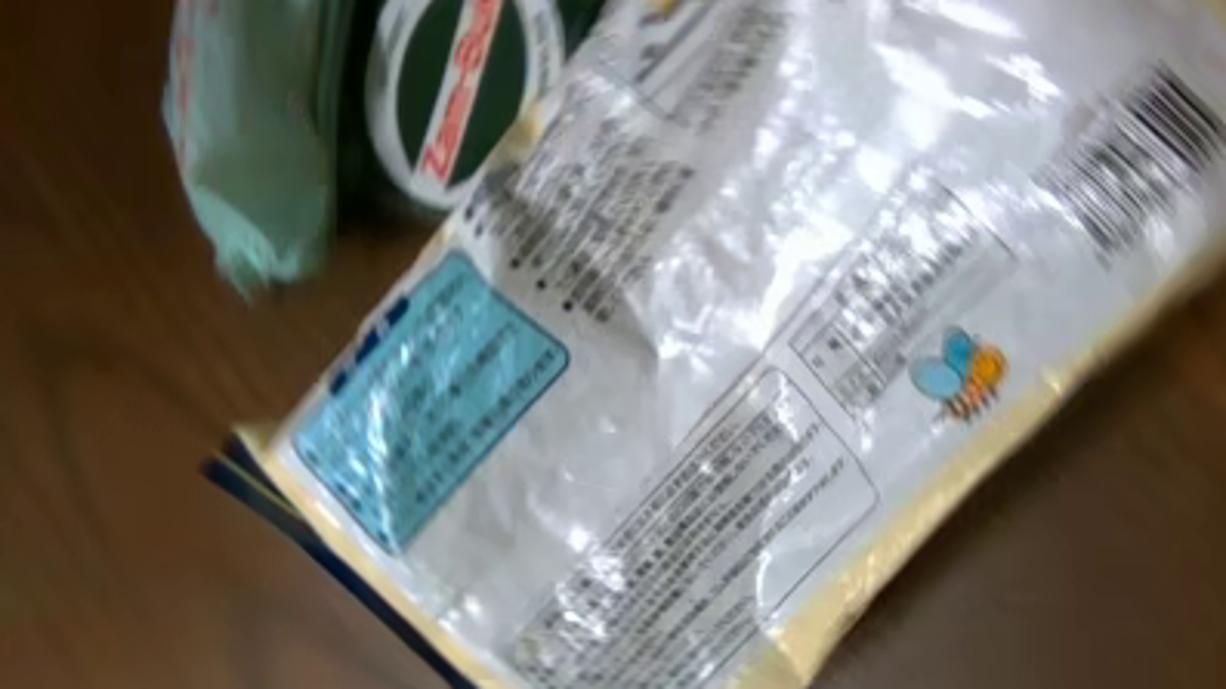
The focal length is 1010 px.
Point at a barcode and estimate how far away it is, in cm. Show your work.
Pixel: (1156, 140)
Edges: (1100, 123), (1172, 198)
Size in the image = sqrt((1172 - 1100)^2 + (198 - 123)^2) = 104 px
Actual size: about 1.6 cm
Distance = focal length * actual size / size in the image = 1010 * 1.6 / 104 = 15.5 cm
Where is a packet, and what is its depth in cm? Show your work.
Pixel: (887, 159)
Edges: (599, 22), (983, 474)
Size in the image = sqrt((983 - 599)^2 + (474 - 22)^2) = 593 px
Actual size: about 10.2 cm
Distance = focal length * actual size / size in the image = 1010 * 10.2 / 593 = 17.4 cm
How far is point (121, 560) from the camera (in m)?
0.301
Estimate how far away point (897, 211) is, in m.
0.166
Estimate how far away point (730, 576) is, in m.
0.196
